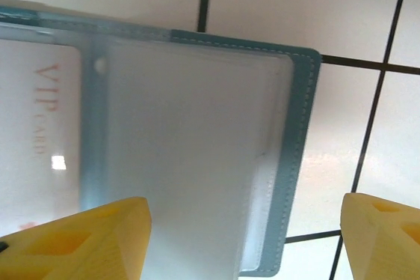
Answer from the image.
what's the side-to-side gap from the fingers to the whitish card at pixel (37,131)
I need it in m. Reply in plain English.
For the fingers to line up with the whitish card at pixel (37,131), the hand should shift 0.068 metres left.
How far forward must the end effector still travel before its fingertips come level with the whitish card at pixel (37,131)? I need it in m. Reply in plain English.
Along the tool axis, the whitish card at pixel (37,131) sits beyond the tool tip by 0.014 metres.
